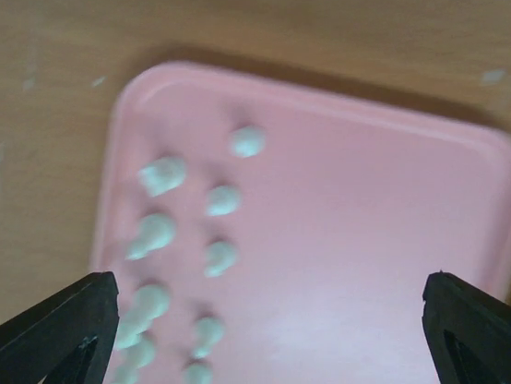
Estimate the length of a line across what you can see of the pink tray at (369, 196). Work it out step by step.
Actual size ≈ 23.5 cm
Edges: (99, 211), (508, 284)
Size in the image = √((508 − 99)² + (284 − 211)²) = 415 px
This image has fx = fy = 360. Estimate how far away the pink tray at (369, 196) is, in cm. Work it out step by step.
Distance = focal length × actual size / size in the image = 360 × 23.5 / 415 = 20.4 cm
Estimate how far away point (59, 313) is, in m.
0.070
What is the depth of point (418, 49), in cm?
18.8
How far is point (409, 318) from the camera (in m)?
0.206
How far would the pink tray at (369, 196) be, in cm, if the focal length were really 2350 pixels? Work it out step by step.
Distance = focal length × actual size / size in the image = 2350 × 23.5 / 415 = 133.1 cm
